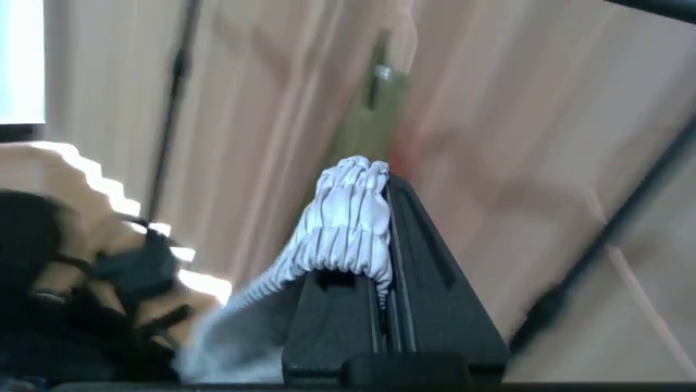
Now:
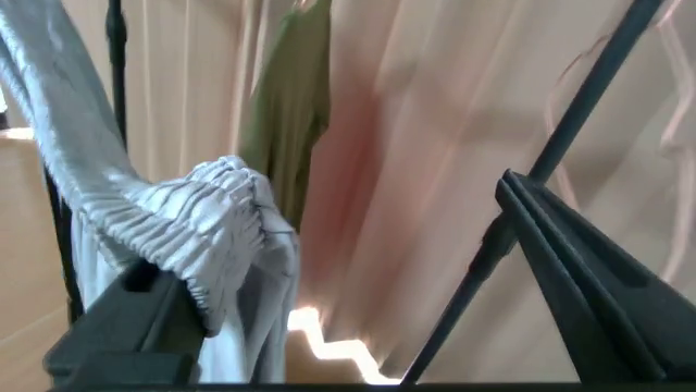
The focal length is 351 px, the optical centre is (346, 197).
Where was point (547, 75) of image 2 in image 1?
[582, 156]
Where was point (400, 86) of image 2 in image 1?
[437, 150]
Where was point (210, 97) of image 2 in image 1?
[248, 138]
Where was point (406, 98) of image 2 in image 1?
[441, 162]
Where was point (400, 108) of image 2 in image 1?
[435, 170]
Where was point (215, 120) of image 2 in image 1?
[249, 160]
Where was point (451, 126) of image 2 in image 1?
[483, 194]
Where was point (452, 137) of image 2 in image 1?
[483, 204]
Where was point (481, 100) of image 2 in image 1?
[515, 172]
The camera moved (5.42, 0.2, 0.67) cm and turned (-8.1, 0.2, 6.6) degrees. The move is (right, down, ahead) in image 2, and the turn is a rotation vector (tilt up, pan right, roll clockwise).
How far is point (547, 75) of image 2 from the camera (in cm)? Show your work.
In image 1: (582, 156)
Lens distortion: small
Corrected for the turn = (582, 156) rotated by (8.1, -0.2, -6.6) degrees = (579, 77)
Disparity in x = 579 - 547 = 32 px
Pixels from centre = 579 - 346 = 233 px
Depth = (focal length * move right - pixels from centre * move ahead) / disparity = (351 * 5.42 - 233 * 0.67) / 32 = (1902.42 - 156.11) / 32 = 1746.31 / 32 = 54.6 cm
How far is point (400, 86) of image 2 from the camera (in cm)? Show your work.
In image 1: (437, 150)
Lens distortion: small
Corrected for the turn = (437, 150) rotated by (8.1, -0.2, -6.6) degrees = (429, 88)
Disparity in x = 429 - 400 = 29 px
Pixels from centre = 429 - 346 = 83 px
Depth = (focal length * move right - pixels from centre * move ahead) / disparity = (351 * 5.42 - 83 * 0.67) / 29 = (1902.42 - 55.61) / 29 = 1846.81 / 29 = 63.7 cm
